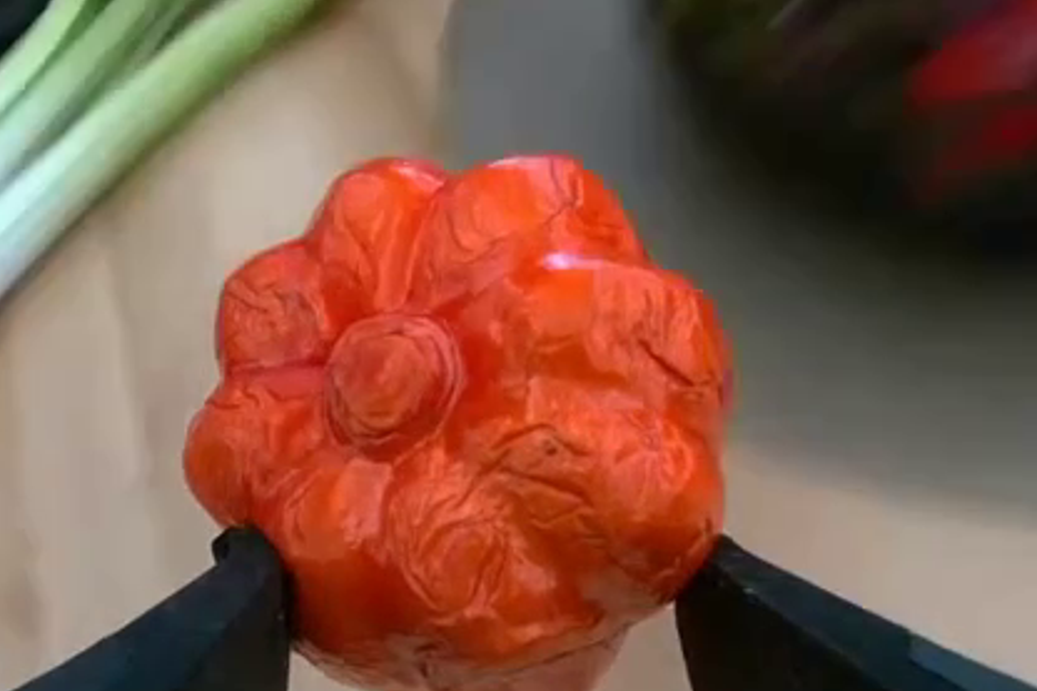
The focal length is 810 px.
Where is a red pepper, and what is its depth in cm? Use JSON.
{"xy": [459, 422], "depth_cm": 9.9}
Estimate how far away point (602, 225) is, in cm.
10.9
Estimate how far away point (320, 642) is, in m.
0.101
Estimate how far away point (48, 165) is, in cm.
31.0
